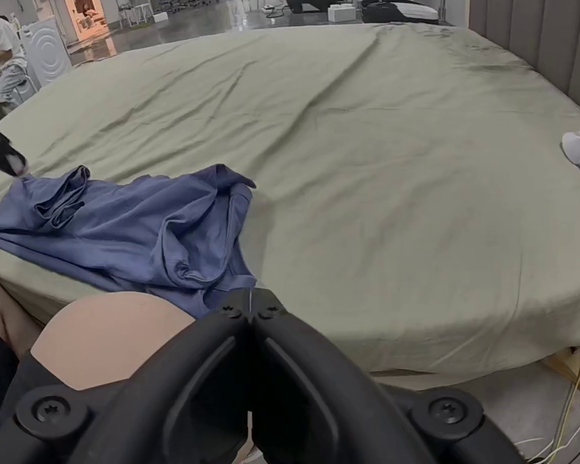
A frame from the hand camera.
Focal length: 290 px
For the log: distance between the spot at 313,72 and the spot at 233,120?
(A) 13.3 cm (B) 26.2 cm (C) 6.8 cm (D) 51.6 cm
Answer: B
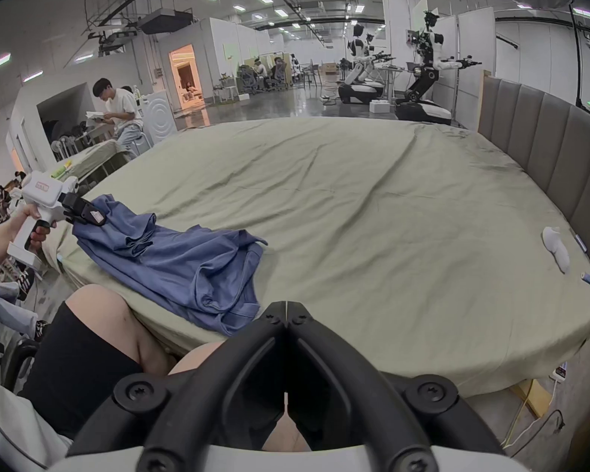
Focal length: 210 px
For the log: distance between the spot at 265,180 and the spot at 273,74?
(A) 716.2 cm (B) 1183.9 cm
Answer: A
